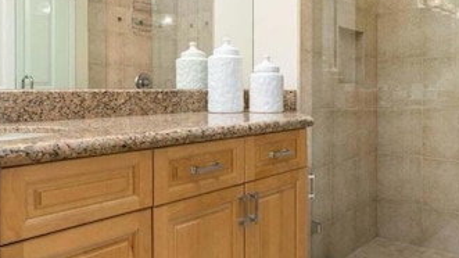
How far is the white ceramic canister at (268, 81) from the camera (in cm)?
163.7
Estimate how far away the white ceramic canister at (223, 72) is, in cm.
163.1
